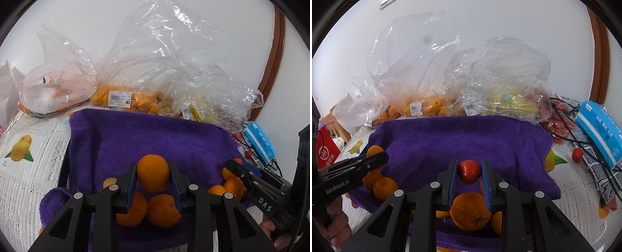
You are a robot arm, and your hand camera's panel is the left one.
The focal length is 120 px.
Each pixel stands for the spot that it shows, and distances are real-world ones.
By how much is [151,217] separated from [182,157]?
131 millimetres

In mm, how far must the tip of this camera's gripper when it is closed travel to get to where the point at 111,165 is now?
68

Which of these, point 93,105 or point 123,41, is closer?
point 123,41

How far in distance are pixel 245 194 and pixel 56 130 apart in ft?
1.17

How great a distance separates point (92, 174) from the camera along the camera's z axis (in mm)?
136

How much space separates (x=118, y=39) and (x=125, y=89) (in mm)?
121

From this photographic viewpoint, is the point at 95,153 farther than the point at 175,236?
Yes

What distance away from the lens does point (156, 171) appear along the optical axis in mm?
97

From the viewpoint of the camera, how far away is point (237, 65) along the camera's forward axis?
11.65 inches

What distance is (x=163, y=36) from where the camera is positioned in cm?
9.5

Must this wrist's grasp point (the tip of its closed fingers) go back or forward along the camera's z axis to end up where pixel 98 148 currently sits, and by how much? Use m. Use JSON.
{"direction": "forward", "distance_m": 0.043}

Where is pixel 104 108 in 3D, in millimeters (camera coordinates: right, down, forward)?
(-115, -62, 260)

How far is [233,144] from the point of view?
0.24 metres

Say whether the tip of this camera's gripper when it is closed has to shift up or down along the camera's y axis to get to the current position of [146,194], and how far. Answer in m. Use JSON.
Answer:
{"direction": "down", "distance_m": 0.044}

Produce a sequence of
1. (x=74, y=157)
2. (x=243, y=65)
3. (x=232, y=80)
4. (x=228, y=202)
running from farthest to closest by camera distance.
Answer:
(x=243, y=65)
(x=232, y=80)
(x=74, y=157)
(x=228, y=202)

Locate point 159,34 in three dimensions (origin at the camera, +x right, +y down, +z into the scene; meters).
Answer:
(0.007, -0.109, 0.095)

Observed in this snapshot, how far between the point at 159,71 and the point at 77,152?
0.666 feet

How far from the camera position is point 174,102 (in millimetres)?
261

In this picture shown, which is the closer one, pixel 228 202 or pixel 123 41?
pixel 228 202

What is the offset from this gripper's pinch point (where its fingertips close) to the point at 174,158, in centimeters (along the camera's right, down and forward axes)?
(3.7, 0.7, 7.3)

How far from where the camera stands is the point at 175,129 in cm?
24.8

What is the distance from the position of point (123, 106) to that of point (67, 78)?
145 mm

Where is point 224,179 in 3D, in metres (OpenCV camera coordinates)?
(0.138, 0.086, 0.188)

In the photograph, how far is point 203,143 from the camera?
26.3 cm

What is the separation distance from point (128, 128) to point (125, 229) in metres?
0.17

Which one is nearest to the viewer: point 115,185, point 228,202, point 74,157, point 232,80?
point 228,202

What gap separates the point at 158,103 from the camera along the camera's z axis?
284 mm
